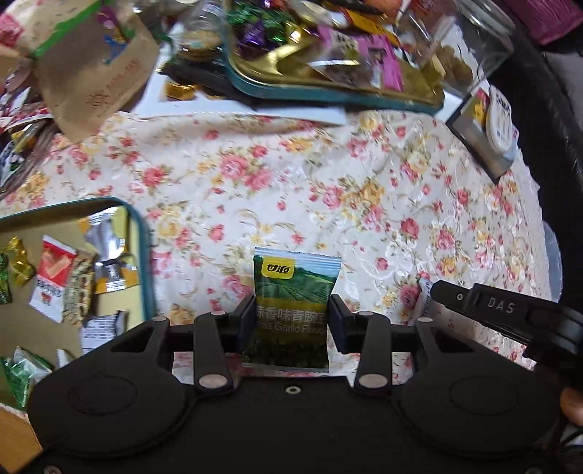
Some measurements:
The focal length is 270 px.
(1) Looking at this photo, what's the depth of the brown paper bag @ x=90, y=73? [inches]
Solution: 7.0 in
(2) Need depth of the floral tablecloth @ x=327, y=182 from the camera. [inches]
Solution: 10.5 in
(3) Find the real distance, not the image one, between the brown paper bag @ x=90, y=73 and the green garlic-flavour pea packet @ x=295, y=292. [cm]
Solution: 28.7 cm
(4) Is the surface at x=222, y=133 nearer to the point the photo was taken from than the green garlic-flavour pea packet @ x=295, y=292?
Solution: No
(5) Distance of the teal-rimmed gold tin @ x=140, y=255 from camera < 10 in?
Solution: Yes
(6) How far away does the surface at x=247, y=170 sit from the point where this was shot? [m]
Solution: 0.254 m
